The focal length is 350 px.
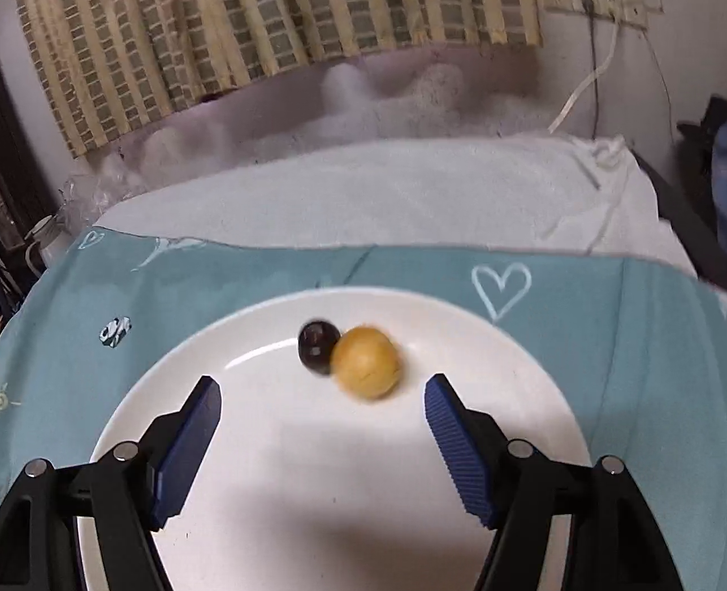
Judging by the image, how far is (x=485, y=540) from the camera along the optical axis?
4.78 inches

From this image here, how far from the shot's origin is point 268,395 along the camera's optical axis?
202 mm

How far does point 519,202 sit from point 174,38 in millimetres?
787

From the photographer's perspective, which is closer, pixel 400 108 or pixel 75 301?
pixel 75 301

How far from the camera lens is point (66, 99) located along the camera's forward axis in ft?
2.30

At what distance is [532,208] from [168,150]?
107.9 cm

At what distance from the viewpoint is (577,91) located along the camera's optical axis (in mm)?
637

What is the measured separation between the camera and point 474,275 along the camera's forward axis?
0.765 ft

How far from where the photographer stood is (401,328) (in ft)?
0.67

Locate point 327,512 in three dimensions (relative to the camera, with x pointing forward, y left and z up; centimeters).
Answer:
(14.7, 1.5, -10.7)

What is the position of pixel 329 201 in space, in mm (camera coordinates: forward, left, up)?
(365, 35, 102)

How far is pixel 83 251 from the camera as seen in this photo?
1.385 feet

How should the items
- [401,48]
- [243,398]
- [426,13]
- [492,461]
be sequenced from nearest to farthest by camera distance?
1. [492,461]
2. [243,398]
3. [426,13]
4. [401,48]

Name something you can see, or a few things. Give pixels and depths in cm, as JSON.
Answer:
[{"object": "plate", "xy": [272, 487], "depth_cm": 15.9}, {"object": "white towel", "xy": [386, 193], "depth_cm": 35.4}, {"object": "yellow fruit", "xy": [366, 361], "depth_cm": 17.7}, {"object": "cherry", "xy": [315, 346], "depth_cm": 19.5}]

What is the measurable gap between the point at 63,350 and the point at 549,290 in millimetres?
450

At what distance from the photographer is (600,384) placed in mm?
151

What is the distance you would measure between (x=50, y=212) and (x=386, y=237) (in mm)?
1561

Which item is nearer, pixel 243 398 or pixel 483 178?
pixel 243 398
